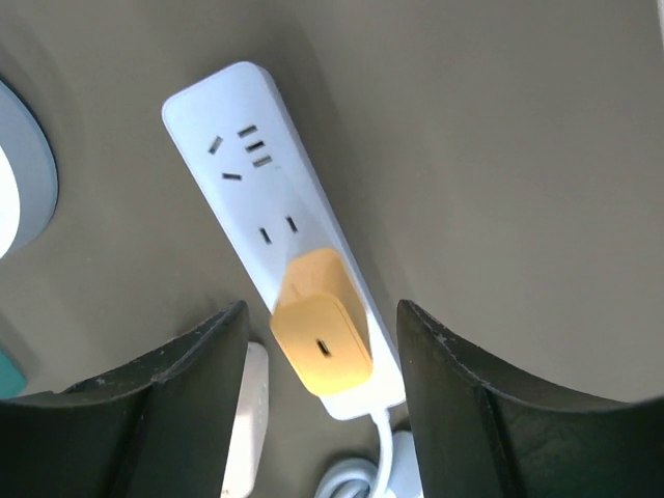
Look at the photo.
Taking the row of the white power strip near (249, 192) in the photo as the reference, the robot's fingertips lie below it.
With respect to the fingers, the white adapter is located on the left.
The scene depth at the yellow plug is 141mm.
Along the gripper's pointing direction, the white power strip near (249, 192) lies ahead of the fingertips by 45mm.
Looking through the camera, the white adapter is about 180mm away.
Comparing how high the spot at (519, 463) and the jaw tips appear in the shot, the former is lower.
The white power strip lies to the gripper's left.
